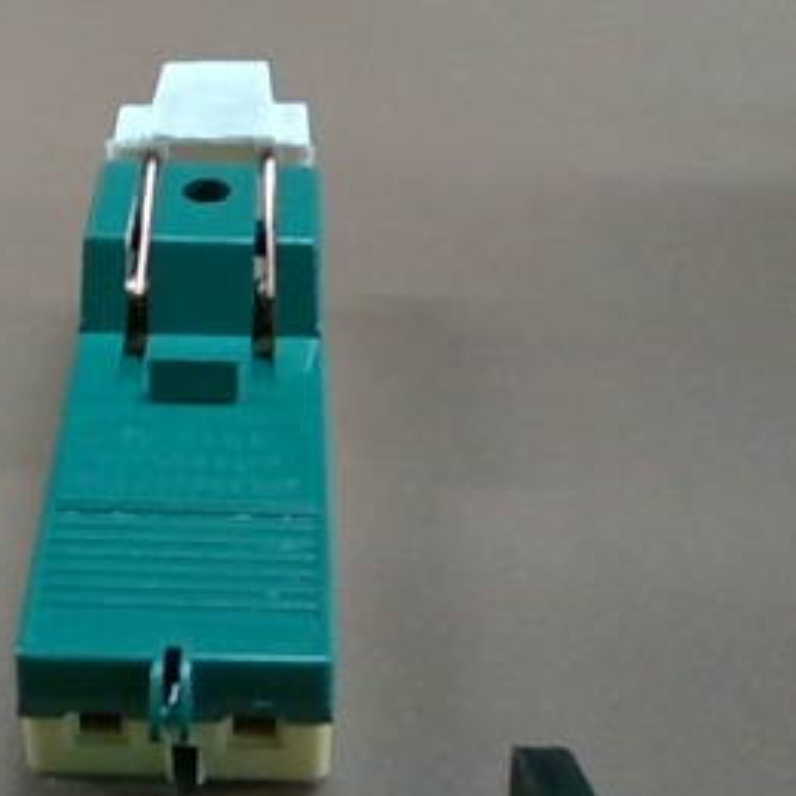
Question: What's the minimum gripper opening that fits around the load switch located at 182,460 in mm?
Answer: About 43 mm

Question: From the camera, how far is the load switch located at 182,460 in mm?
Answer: About 186 mm

